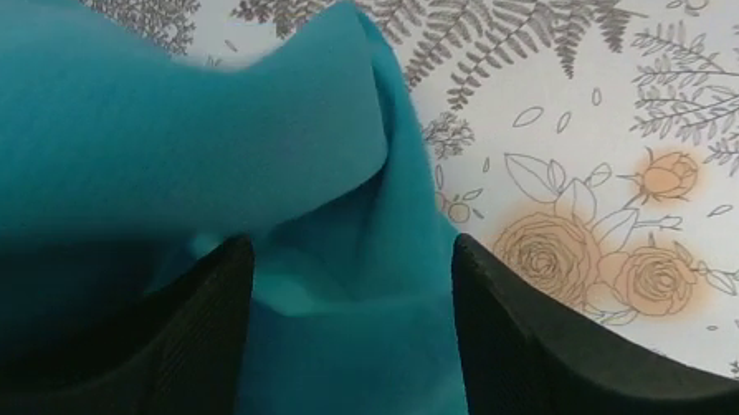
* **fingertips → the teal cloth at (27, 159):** 7.5 cm
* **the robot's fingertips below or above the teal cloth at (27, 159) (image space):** below
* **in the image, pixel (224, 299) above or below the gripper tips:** below
